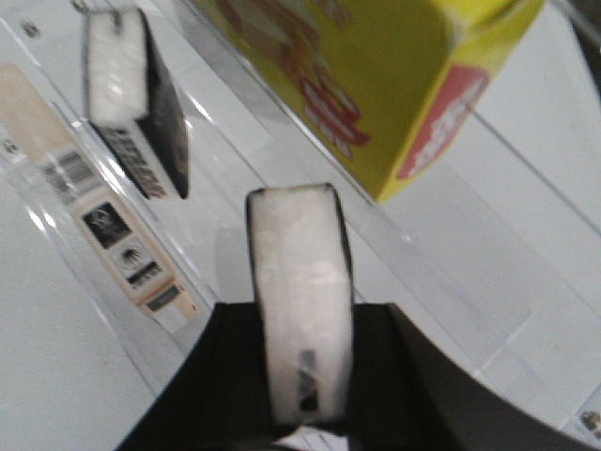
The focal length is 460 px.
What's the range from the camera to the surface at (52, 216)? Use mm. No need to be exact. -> 314 millimetres.
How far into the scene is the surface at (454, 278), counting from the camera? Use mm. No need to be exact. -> 323 millimetres.
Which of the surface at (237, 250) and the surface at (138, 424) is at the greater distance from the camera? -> The surface at (237, 250).
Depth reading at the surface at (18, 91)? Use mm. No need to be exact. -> 248 millimetres.
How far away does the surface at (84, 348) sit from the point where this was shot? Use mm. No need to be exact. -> 286 millimetres.
